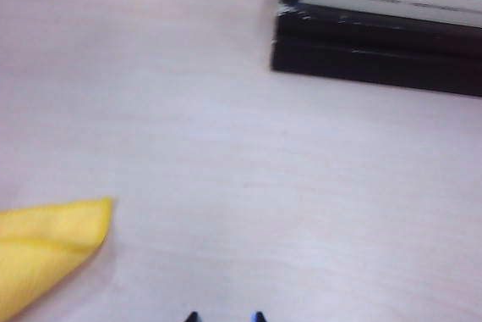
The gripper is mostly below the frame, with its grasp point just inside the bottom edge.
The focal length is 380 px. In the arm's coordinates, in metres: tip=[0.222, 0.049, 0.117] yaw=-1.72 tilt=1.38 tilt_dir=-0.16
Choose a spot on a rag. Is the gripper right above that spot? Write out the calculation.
Rag: at (37, 245)
Going straight down, the gripper lands: below the picture
Gap right in the picture: about -0.099 m
Gap up in the picture: about 0.066 m
Picture right, in the arm's axes = (cos(yaw), sin(yaw)) = (cos(-1.72), sin(-1.72)) = (-0.149, -0.989)
Picture up, in the arm's axes = (-sin(yaw), cos(yaw)) = (0.989, -0.149)
Move = gap right * picture right + gap up * picture up = -0.099 * (-0.149, -0.989) + 0.066 * (0.989, -0.149) = (0.080, 0.088) m
New position = tip + move = (0.222, 0.049) + (0.080, 0.088) = (0.302, 0.137) m
Length of the move = sqrt(0.080^2 + 0.088^2) = 0.119 m
Lined up (within 0.02 m)? 0.119 >= 0.02, so no
